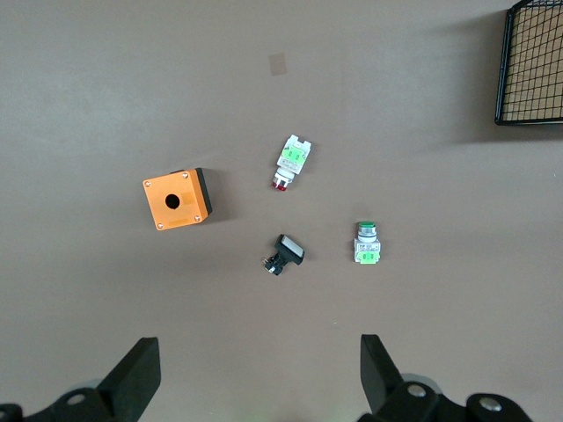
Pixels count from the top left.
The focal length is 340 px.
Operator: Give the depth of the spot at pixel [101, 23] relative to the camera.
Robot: 50.0cm
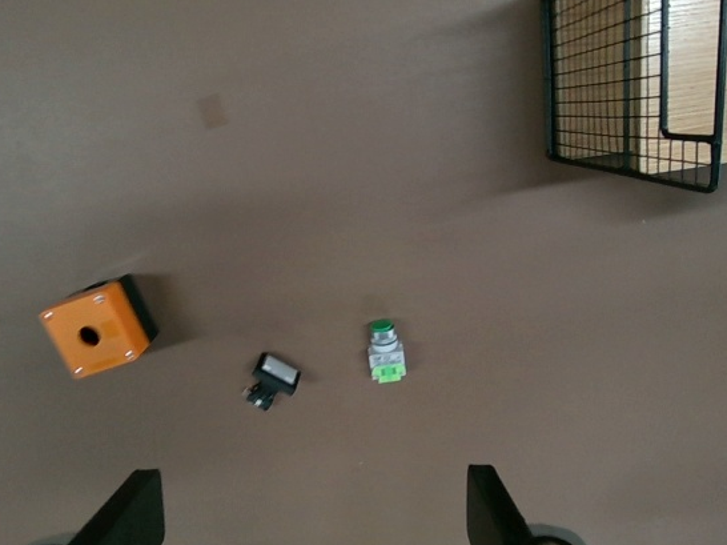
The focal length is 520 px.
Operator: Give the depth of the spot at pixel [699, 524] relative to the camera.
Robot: 66.6cm
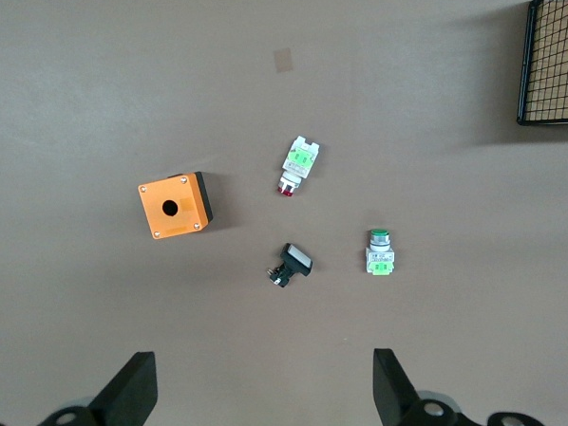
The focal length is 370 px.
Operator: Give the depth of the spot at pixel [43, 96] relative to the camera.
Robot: 53.9cm
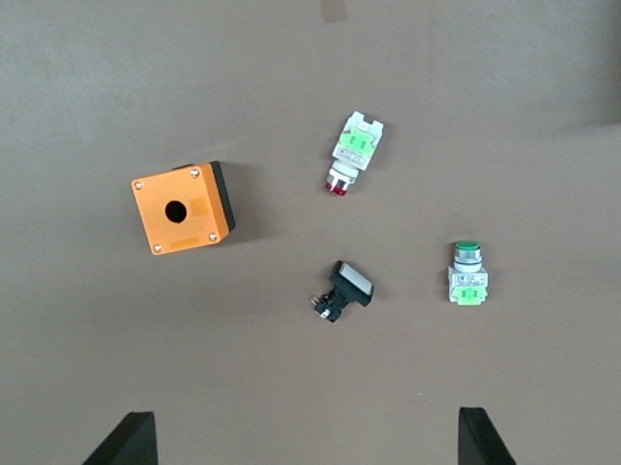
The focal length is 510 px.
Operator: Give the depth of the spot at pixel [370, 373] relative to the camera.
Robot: 59.0cm
